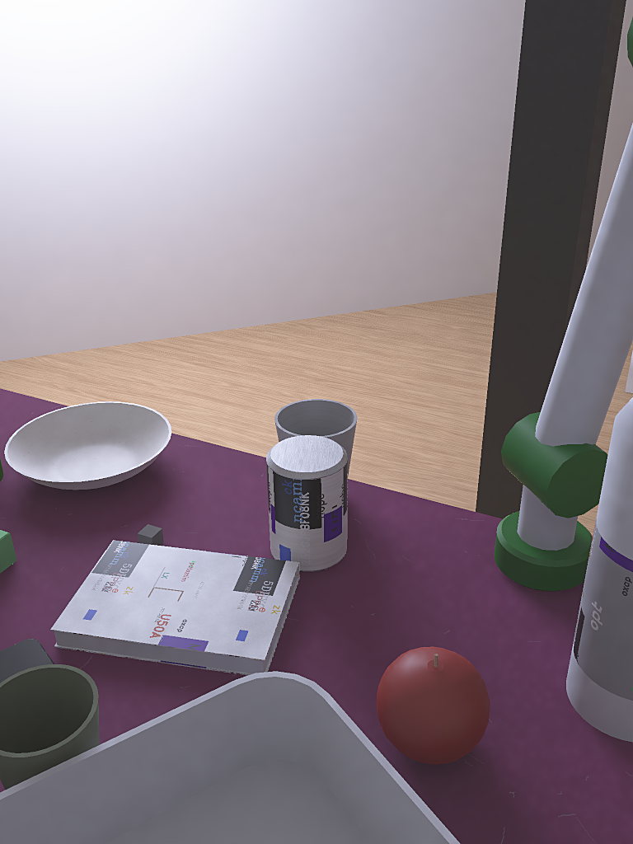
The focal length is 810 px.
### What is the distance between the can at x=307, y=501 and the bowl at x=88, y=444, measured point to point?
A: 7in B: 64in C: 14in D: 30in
C

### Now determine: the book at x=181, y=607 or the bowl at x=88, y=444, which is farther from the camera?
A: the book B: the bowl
B

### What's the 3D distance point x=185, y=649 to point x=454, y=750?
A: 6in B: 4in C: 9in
C

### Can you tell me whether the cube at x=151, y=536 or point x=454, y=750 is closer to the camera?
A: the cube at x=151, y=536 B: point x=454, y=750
B

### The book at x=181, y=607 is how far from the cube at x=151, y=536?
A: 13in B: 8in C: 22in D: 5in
D

